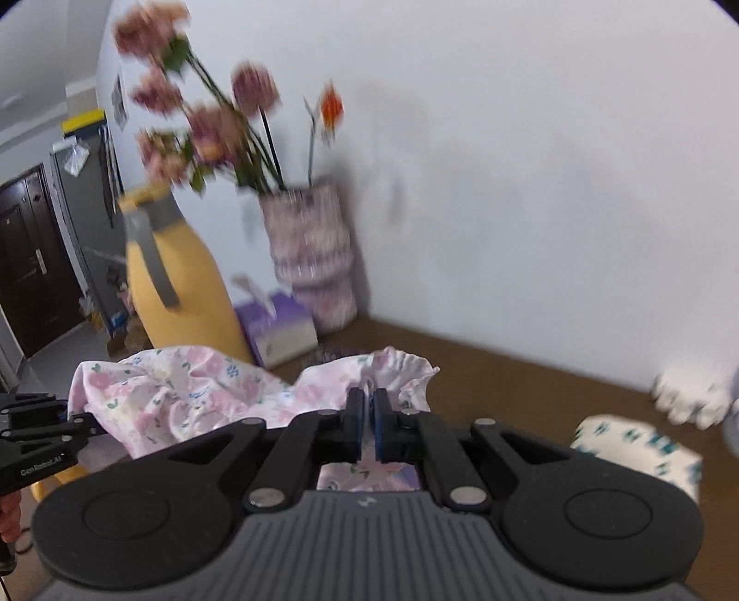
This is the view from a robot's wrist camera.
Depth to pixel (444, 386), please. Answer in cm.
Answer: 42.0 centimetres
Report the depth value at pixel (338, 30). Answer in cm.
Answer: 38.6 centimetres
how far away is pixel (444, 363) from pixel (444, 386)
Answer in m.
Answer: 0.047 metres
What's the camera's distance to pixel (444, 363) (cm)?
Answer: 46.0 centimetres
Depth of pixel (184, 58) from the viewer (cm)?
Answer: 24.4 centimetres
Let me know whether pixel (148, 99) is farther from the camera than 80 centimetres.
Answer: No
